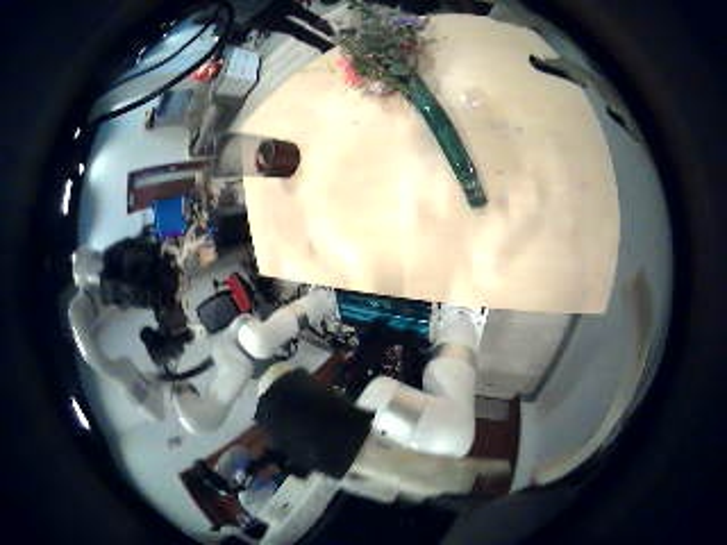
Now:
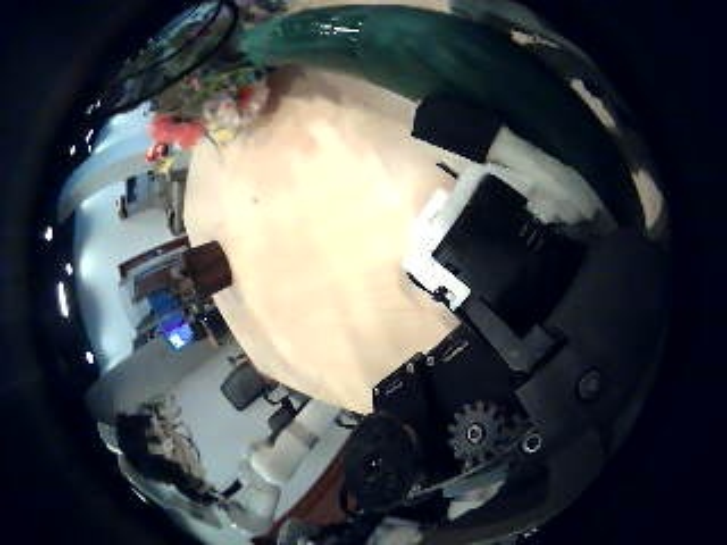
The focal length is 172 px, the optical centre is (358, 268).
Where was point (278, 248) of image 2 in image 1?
[360, 149]
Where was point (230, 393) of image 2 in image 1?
[204, 316]
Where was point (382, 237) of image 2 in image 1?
[420, 151]
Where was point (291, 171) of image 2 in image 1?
[387, 117]
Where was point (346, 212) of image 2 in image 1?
[408, 139]
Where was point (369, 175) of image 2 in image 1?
[421, 130]
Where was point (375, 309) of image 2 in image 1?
[406, 183]
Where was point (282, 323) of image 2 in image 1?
[333, 199]
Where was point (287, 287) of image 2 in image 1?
[355, 171]
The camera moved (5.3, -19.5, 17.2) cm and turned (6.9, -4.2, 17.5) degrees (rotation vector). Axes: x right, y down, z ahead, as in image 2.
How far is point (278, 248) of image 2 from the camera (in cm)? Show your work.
Match in image 1: (360, 149)
Lens distortion: too large to triangulate
Depth ≈ 19.5 cm
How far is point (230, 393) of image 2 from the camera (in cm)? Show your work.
Match in image 1: (204, 316)
Lens distortion: too large to triangulate
Depth ≈ 139.7 cm
